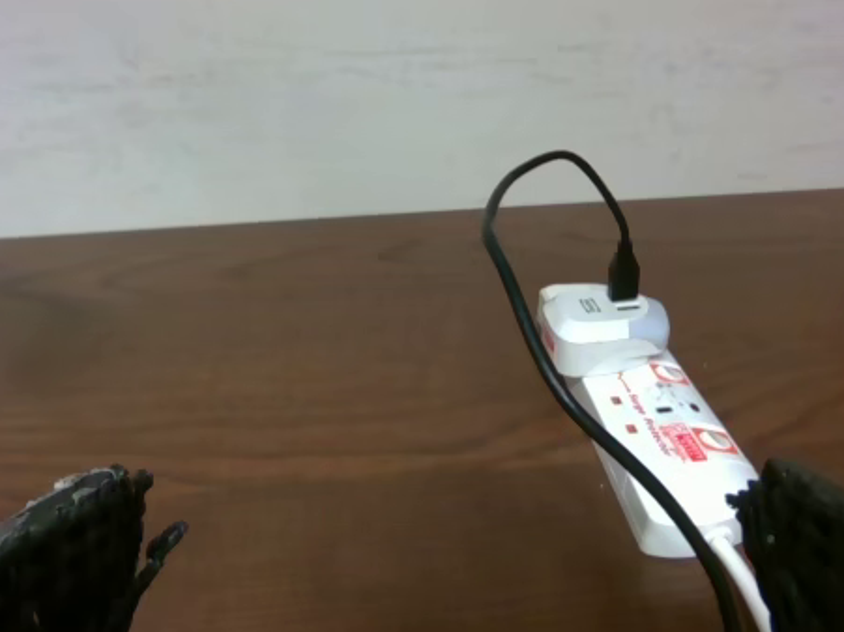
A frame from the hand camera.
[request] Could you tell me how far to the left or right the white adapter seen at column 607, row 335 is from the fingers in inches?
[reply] Right 3.8in.
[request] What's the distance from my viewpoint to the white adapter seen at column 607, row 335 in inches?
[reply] 13.3in.
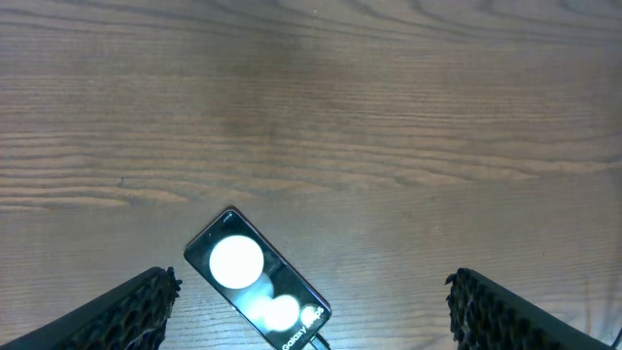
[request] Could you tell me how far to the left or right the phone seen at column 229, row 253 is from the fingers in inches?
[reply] Left 3.5in.
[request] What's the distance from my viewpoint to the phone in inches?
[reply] 13.2in.
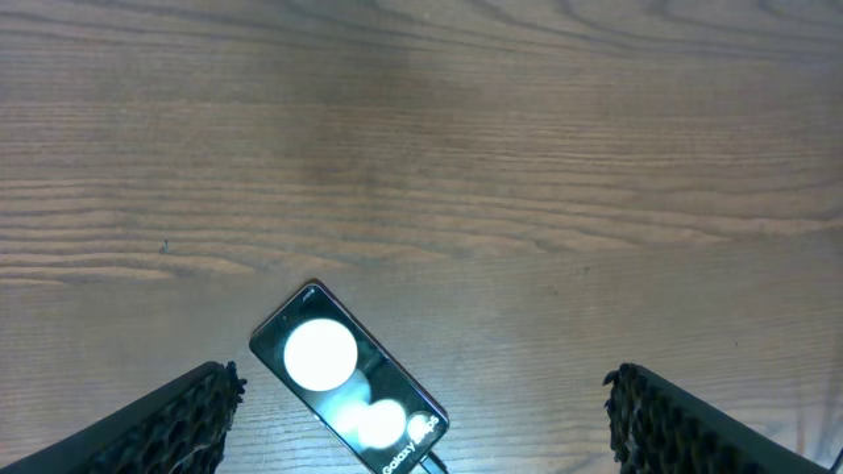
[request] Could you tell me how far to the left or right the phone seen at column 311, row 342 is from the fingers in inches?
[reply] Left 3.5in.
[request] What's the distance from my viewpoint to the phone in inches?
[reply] 13.2in.
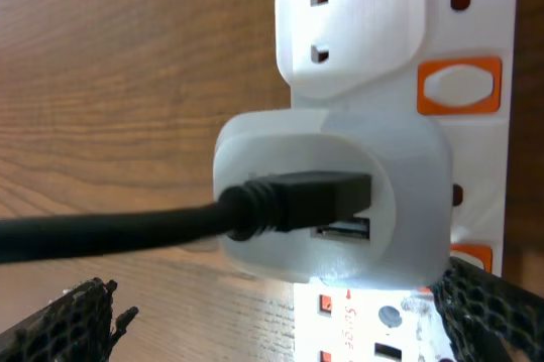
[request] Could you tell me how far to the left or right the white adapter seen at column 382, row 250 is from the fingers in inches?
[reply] Right 1.1in.
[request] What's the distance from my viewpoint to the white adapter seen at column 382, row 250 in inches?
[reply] 2.9in.
